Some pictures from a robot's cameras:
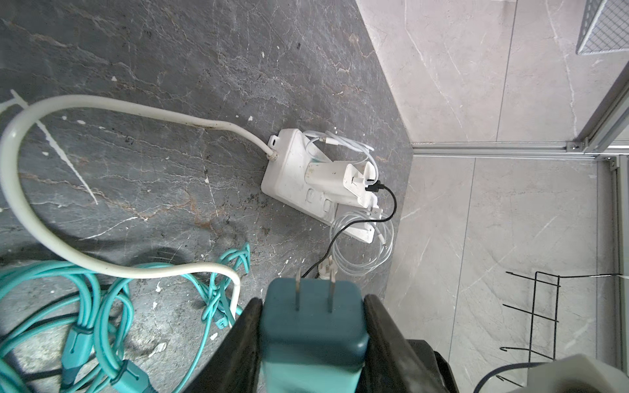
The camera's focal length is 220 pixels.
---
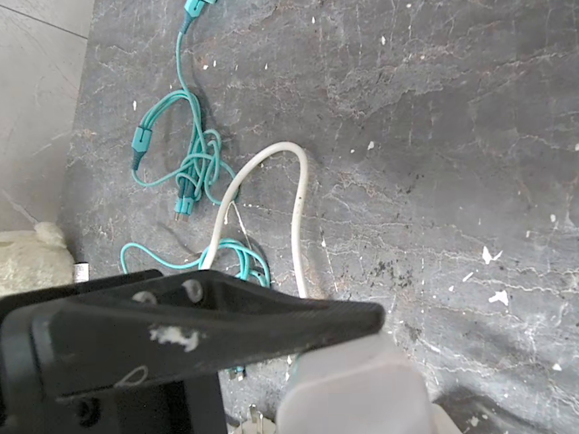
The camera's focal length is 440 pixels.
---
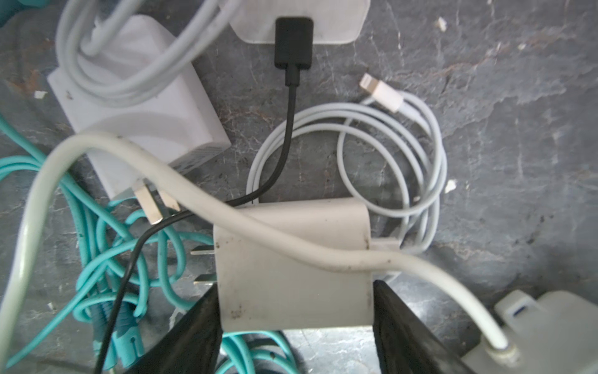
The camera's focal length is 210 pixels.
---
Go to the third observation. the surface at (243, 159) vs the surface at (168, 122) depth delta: 2.6 cm
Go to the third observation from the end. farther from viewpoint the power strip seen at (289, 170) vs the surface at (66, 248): the power strip seen at (289, 170)
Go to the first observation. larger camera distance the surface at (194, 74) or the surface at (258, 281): the surface at (258, 281)
